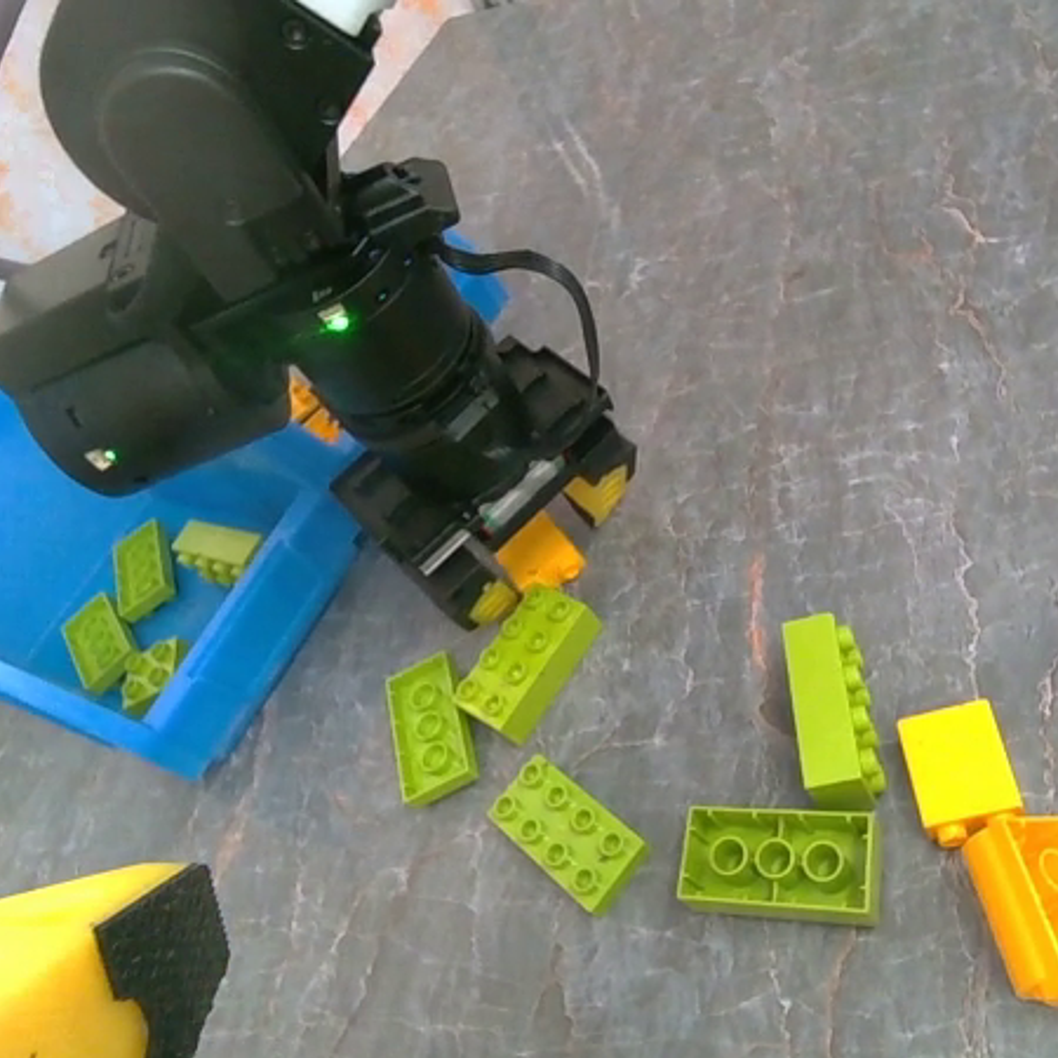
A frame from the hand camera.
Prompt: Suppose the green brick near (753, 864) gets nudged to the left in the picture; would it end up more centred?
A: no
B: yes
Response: B

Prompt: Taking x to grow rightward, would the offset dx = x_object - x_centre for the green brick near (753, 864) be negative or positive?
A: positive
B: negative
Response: A

